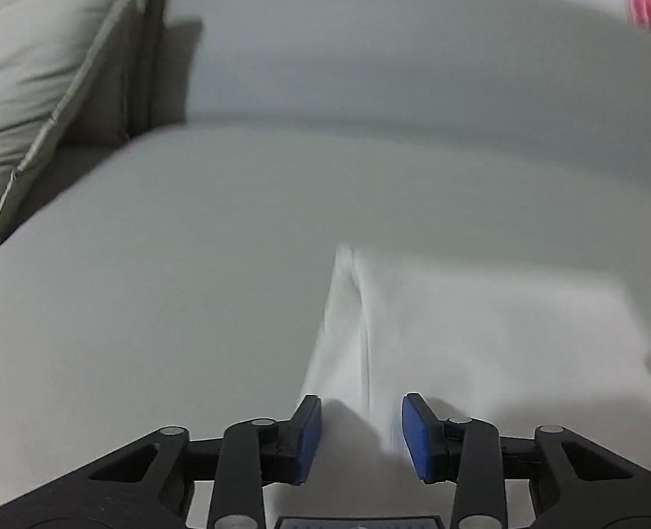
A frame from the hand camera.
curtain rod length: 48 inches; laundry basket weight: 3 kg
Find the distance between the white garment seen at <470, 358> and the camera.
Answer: I'd estimate 21.6 cm.
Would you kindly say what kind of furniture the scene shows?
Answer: A sofa
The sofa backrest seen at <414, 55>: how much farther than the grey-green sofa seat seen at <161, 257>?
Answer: The sofa backrest seen at <414, 55> is farther by 19.2 cm.
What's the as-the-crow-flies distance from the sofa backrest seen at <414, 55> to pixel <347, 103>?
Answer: Approximately 11.2 cm.
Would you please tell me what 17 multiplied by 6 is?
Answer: 102
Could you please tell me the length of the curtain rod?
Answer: 48 inches
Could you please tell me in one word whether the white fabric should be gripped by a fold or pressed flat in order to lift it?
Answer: Fold
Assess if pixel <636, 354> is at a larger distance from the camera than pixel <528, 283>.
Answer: no
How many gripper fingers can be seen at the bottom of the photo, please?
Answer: Two fingers
